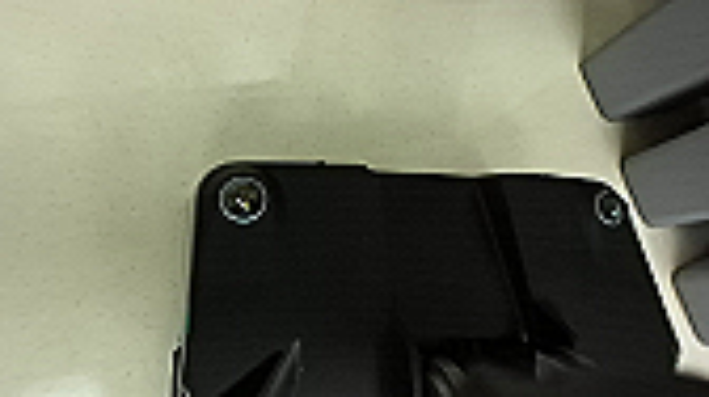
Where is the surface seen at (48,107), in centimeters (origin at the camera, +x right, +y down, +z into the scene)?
(-55.4, -16.5, 69.6)

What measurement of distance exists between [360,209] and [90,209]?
50.4 cm

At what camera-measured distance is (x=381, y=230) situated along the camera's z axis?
480 mm

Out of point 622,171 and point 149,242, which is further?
point 622,171

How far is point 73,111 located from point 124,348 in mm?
434

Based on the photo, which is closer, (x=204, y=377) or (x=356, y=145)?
(x=204, y=377)

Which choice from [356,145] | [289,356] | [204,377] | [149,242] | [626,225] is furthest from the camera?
[356,145]

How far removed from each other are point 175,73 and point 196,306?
546 millimetres

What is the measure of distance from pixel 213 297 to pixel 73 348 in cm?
38.4

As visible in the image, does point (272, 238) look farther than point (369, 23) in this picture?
No

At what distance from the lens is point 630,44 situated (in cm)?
96.0

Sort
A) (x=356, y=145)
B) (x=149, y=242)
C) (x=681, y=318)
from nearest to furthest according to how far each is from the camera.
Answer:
(x=149, y=242), (x=356, y=145), (x=681, y=318)

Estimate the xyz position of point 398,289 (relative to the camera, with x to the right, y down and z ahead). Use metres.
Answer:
(0.057, 0.116, 0.489)

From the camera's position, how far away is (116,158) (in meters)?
0.700

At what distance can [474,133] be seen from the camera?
3.086ft

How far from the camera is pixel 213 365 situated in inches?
15.51

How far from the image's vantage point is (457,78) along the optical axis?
97.2 cm

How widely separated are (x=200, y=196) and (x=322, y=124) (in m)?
0.432

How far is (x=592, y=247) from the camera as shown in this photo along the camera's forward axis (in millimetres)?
560

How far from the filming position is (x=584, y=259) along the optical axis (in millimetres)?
548

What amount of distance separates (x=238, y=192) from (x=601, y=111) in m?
1.068

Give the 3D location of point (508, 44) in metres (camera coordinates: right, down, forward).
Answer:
(0.423, -0.423, 1.052)

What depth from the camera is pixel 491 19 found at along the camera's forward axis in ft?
3.467
